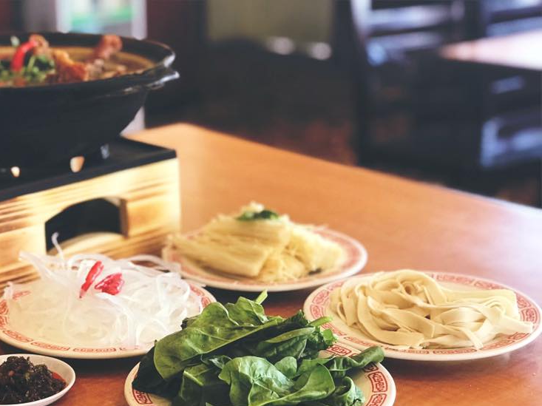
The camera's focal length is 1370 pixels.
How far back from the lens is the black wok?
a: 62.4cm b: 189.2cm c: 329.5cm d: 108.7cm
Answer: d
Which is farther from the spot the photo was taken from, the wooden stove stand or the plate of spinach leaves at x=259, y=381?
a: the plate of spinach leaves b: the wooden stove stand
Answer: b
